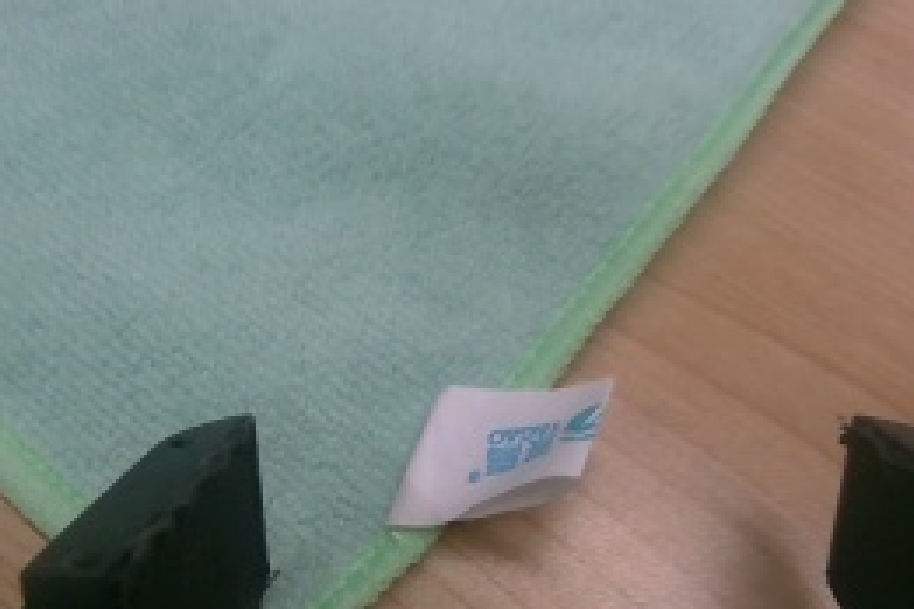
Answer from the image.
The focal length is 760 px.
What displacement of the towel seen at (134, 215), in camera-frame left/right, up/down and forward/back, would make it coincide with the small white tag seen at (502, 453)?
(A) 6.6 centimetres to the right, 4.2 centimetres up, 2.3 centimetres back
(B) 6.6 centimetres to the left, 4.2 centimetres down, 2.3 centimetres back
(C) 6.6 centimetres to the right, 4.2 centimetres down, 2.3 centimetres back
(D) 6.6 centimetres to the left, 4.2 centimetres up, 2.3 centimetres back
C
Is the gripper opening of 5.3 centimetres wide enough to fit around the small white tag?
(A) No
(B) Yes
B
